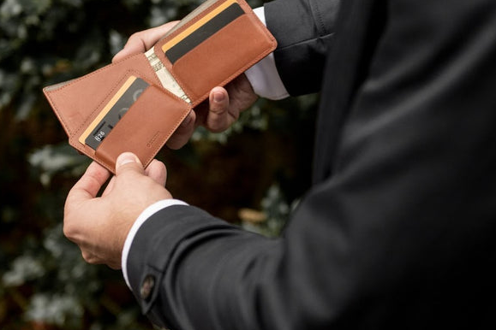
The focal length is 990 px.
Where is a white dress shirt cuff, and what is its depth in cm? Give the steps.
Location: (266, 73)
Edges: (255, 8), (271, 99)
Span in pixels = sqrt((271 - 255)^2 + (99 - 8)^2) = 92 px
Actual span ≈ 9.4 cm
Distance = focal length * actual span / span in pixels = 990 * 9.4 / 92 = 101.2 cm
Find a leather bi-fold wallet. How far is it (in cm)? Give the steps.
Location: (160, 81)
Edges: (68, 141), (256, 18)
Span in pixels = sqrt((256 - 68)^2 + (141 - 18)^2) = 225 px
Actual span ≈ 21.2 cm
Distance = focal length * actual span / span in pixels = 990 * 21.2 / 225 = 93.3 cm
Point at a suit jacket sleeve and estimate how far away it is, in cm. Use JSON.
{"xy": [304, 34], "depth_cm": 93.1}
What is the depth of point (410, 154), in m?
0.590
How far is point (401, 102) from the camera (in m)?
0.595
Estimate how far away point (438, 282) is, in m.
0.601
